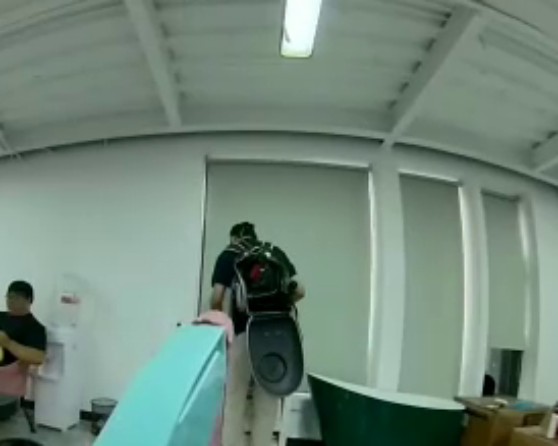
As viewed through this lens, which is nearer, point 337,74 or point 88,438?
point 88,438

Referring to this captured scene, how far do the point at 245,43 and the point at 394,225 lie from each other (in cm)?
193.1

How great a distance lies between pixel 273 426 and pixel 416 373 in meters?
1.619

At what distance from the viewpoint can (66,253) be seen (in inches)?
95.50

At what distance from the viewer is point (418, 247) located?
121.48 inches

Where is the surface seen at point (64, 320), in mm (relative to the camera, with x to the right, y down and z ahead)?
(-1729, 738, 2011)

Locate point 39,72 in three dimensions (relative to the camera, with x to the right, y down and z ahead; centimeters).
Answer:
(-177.2, -139.9, 204.1)

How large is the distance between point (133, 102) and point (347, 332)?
2.828 metres

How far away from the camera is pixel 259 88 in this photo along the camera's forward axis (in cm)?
275.9

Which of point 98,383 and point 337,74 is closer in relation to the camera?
point 98,383

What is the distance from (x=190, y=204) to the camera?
2.782m

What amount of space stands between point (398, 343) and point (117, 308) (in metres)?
2.508

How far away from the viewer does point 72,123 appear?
2.709 m

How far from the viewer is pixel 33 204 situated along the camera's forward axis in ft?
8.301

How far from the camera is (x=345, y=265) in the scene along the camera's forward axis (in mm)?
2958

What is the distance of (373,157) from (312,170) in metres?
0.609

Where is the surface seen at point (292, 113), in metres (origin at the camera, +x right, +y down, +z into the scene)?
(0.148, -0.993, 2.988)

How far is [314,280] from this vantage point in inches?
112.68

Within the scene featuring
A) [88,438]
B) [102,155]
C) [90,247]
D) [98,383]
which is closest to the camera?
[88,438]

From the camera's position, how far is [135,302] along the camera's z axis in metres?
2.400

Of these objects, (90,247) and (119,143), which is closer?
(90,247)

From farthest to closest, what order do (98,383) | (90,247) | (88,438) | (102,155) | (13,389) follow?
(102,155), (90,247), (98,383), (88,438), (13,389)

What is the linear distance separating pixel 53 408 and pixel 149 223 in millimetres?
1861
